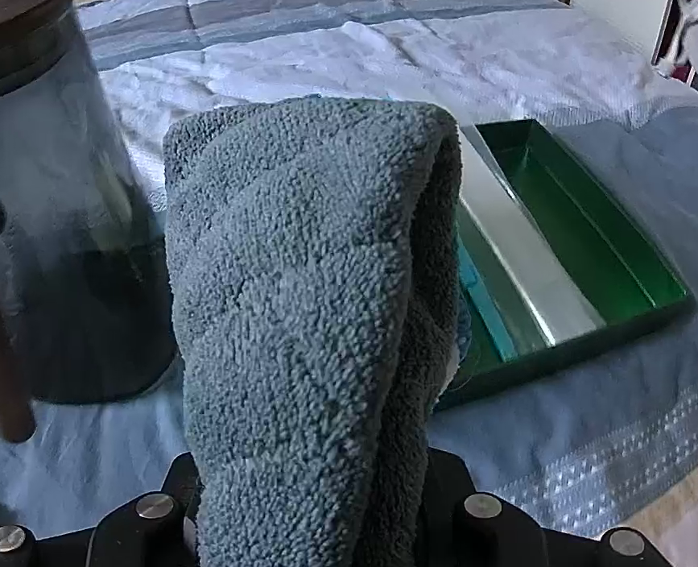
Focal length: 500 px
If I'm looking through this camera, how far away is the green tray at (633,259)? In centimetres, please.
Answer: 34.0
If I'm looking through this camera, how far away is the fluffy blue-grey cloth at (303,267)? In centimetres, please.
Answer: 7.7
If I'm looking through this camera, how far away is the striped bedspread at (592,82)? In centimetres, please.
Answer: 53.9
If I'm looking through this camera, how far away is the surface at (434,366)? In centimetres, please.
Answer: 9.3
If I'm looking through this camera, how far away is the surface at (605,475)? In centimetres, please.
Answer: 24.1
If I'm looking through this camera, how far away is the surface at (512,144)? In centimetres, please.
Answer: 43.0
